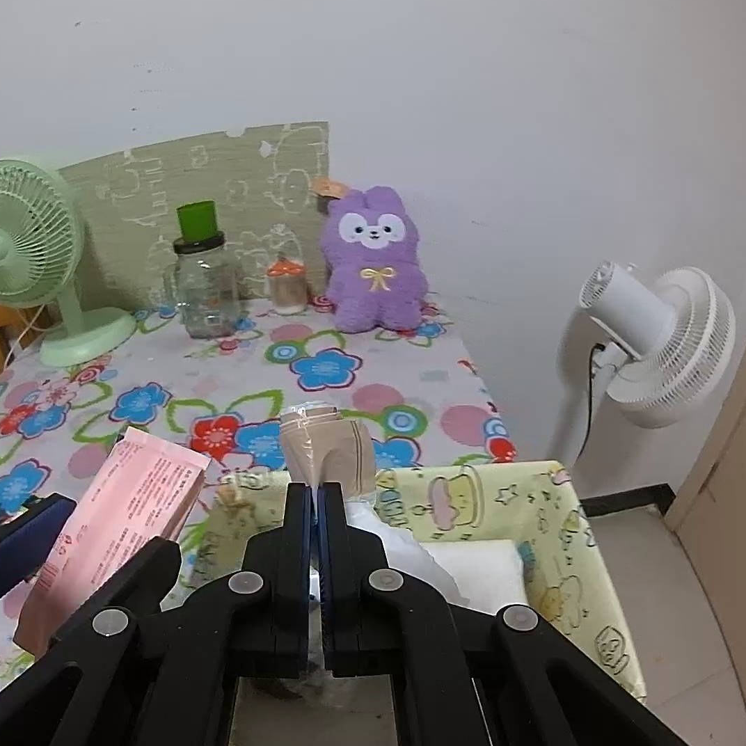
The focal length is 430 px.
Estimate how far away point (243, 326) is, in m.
0.62
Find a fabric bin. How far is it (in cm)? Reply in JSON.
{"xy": [527, 503], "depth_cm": 22.4}
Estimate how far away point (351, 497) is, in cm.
12.9
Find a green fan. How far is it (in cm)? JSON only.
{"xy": [17, 236], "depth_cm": 42.2}
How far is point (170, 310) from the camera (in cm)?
69.8
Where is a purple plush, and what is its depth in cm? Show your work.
Pixel: (369, 239)
Endpoints: (329, 265), (417, 255)
Span in the image = sqrt((417 - 329)^2 + (265 - 255)^2) = 89 px
Actual span ≈ 12.3 cm
Depth = focal length * actual span / span in the image = 430 * 12.3 / 89 = 59.4 cm
